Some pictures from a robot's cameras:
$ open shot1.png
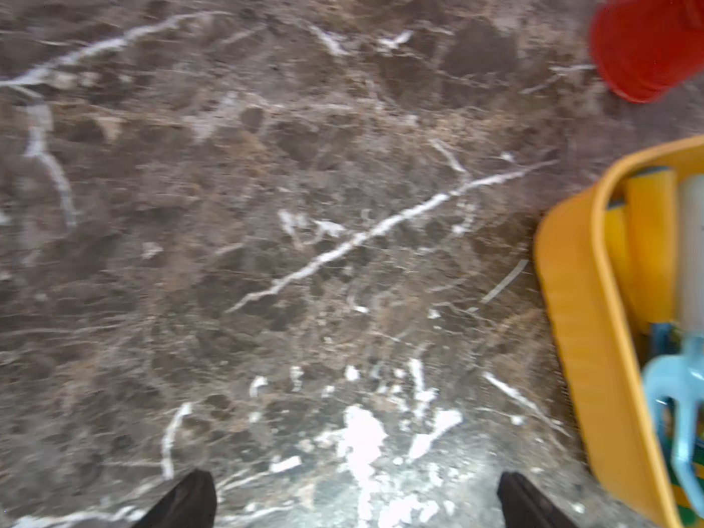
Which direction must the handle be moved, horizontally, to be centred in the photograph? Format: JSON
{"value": "left"}
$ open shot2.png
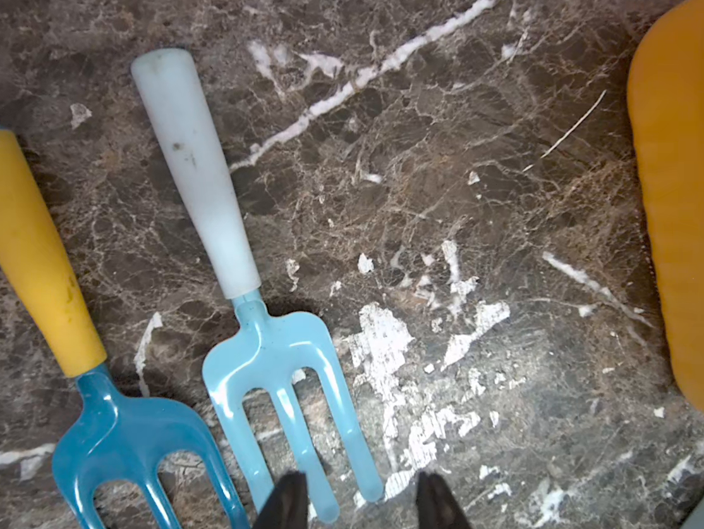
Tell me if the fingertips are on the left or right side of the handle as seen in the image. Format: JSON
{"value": "right"}
